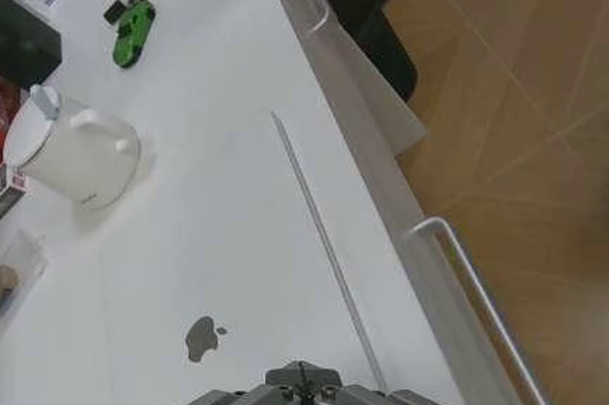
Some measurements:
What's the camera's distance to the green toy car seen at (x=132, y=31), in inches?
Estimated at 24.2 in.

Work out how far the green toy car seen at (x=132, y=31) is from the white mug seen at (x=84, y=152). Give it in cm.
Straight line: 19.3 cm.

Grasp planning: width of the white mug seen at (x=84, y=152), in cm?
I'd say 12.0 cm.

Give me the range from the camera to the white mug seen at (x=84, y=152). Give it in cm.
That's 50.0 cm.

